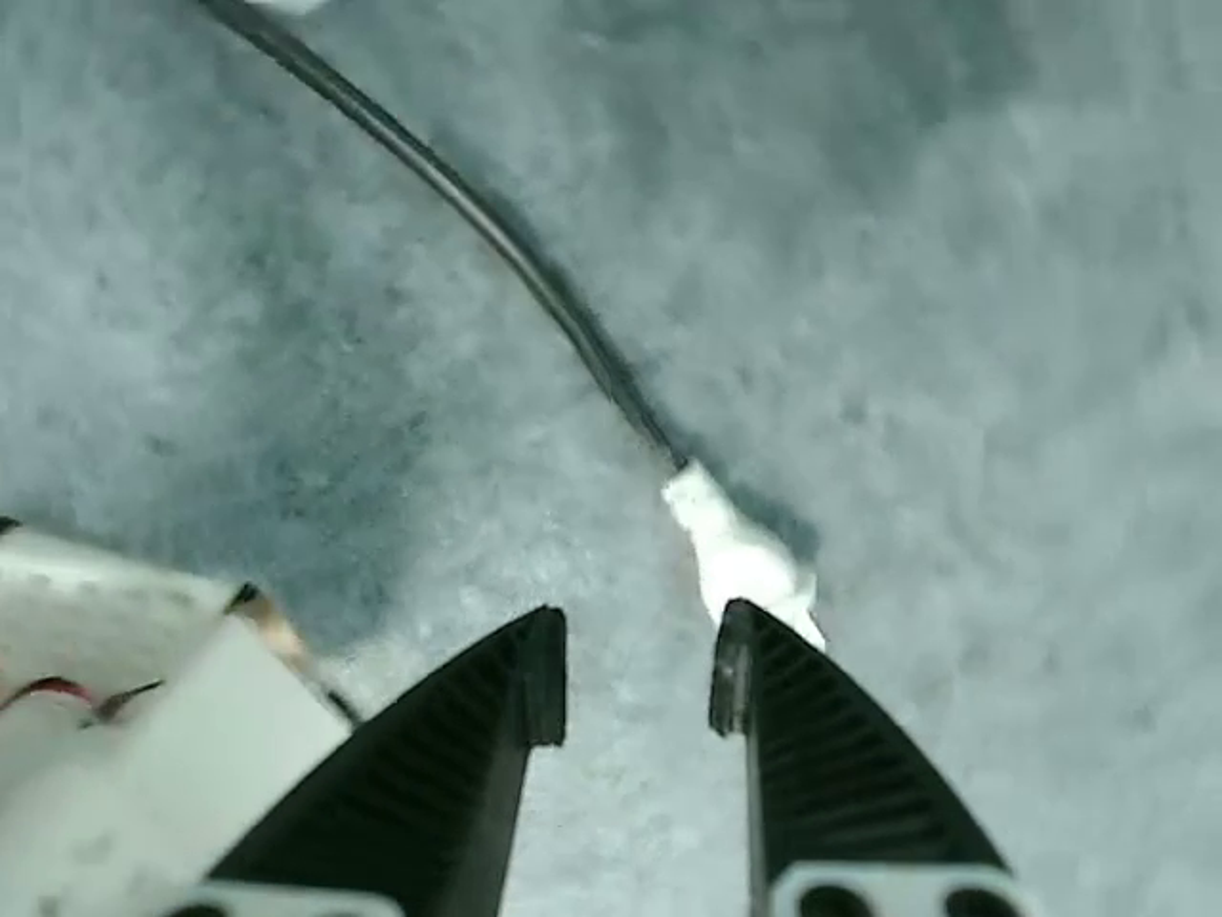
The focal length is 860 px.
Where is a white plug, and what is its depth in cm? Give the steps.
Pixel: (741, 553)
Edges: (707, 608), (774, 536)
Size in the image = √((774 − 707)² + (608 − 536)²) = 98 px
True size ≈ 2.3 cm
Distance = focal length × true size / size in the image = 860 × 2.3 / 98 = 20.2 cm
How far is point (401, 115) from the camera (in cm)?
15.7
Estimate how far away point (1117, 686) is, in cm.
20.1
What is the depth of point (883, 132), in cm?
15.2
